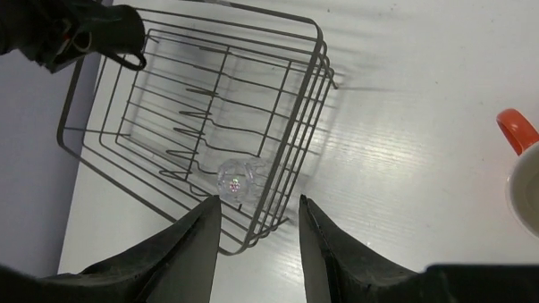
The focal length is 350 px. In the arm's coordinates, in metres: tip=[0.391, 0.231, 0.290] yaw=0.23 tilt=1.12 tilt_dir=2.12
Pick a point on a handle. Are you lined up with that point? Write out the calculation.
Handle: at (520, 133)
Where the gripper would land if lowered straight down: (407, 212)
Offset right in the image ≈ 0.102 m
Offset up in the image ≈ 0.056 m
Image right, in the arm's axes = (cos(yaw), sin(yaw)) = (cos(0.23), sin(0.23)) = (0.974, 0.228)
Image up, in the arm's axes = (-sin(yaw), cos(yaw)) = (-0.228, 0.974)
Move = offset right × image right + offset up × image up = 0.102 × (0.974, 0.228) + 0.056 × (-0.228, 0.974) = (0.087, 0.078) m
Target = tip + move = (0.391, 0.231) + (0.087, 0.078) = (0.478, 0.309) m
Length of the move = √(0.087² + 0.078²) = 0.117 m
Lined up (within 0.02 m)? 0.117 ≥ 0.02, so no
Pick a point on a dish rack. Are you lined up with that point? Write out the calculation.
Dish rack: at (234, 83)
Where the gripper would land if lowered straight down: (407, 212)
Offset right in the image ≈ -0.231 m
Offset up in the image ≈ 0.189 m
Image right, in the arm's axes = (cos(yaw), sin(yaw)) = (cos(0.23), sin(0.23)) = (0.974, 0.228)
Image up, in the arm's axes = (-sin(yaw), cos(yaw)) = (-0.228, 0.974)
Move = offset right × image right + offset up × image up = -0.231 × (0.974, 0.228) + 0.189 × (-0.228, 0.974) = (-0.268, 0.131) m
Target = tip + move = (0.391, 0.231) + (-0.268, 0.131) = (0.123, 0.362) m
Length of the move = √((-0.268)² + 0.131²) = 0.298 m
Lined up (within 0.02 m)? 0.298 ≥ 0.02, so no
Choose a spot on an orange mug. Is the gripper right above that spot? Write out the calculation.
Orange mug: at (533, 162)
Where the gripper would land if lowered straight down: (407, 212)
Offset right in the image ≈ 0.109 m
Offset up in the image ≈ 0.036 m
Image right, in the arm's axes = (cos(yaw), sin(yaw)) = (cos(0.23), sin(0.23)) = (0.974, 0.228)
Image up, in the arm's axes = (-sin(yaw), cos(yaw)) = (-0.228, 0.974)
Move = offset right × image right + offset up × image up = 0.109 × (0.974, 0.228) + 0.036 × (-0.228, 0.974) = (0.098, 0.060) m
Target = tip + move = (0.391, 0.231) + (0.098, 0.060) = (0.489, 0.291) m
Length of the move = √(0.098² + 0.060²) = 0.115 m
Lined up (within 0.02 m)? 0.115 ≥ 0.02, so no
